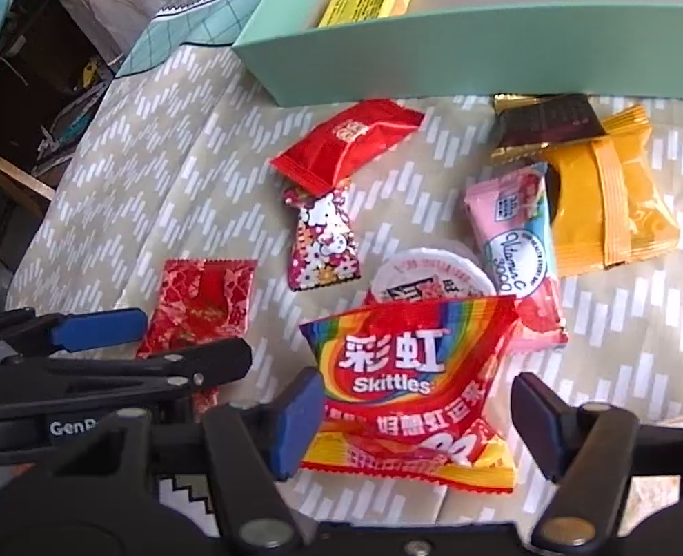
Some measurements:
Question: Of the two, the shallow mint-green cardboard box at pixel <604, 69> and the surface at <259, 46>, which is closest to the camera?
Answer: The shallow mint-green cardboard box at pixel <604, 69>.

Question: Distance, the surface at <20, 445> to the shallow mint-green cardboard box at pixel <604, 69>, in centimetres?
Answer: 27.4 centimetres.

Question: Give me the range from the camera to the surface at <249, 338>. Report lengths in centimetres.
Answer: 25.4 centimetres.

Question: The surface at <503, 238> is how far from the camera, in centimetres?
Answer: 19.2 centimetres.

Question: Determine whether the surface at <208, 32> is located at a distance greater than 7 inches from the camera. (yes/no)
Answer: Yes.

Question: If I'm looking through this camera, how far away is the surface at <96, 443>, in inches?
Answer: 3.2 inches.

